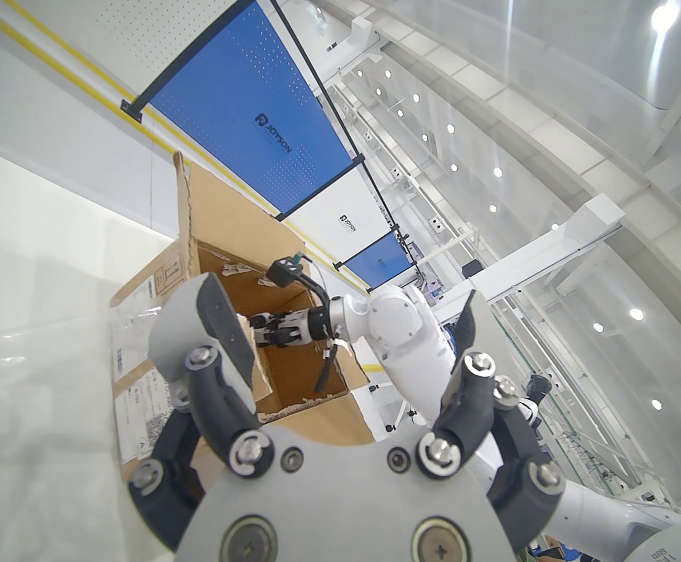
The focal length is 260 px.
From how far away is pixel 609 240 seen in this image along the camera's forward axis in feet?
20.225

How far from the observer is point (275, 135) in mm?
2066

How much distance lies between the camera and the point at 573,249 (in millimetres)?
6014

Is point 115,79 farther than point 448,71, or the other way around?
point 448,71

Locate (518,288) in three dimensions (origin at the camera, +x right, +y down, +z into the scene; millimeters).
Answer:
(4469, 212, 6545)

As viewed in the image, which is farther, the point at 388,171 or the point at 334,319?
the point at 388,171

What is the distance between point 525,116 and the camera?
6632 mm

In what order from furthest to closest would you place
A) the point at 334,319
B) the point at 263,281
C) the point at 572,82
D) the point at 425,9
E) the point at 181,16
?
the point at 425,9 > the point at 572,82 > the point at 181,16 > the point at 263,281 > the point at 334,319

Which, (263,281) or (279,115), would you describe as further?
(279,115)

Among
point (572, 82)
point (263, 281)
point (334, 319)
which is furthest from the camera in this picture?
point (572, 82)

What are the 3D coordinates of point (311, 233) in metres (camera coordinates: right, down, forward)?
(-0.445, -0.591, 3.201)

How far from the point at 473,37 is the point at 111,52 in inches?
378.22

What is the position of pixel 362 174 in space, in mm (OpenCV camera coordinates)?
(186, -1282, 3047)

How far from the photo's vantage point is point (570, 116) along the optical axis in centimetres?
633.1

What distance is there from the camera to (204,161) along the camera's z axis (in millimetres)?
2020

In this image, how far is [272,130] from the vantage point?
2.018 metres

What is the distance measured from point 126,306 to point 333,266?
140.73 inches

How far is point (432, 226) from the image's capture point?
28.074ft

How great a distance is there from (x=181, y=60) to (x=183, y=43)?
9.9cm

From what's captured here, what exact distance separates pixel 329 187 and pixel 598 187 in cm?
702.0

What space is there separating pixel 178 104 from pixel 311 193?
1.330m

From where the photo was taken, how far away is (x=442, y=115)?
8346mm

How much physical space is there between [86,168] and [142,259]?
1154 mm
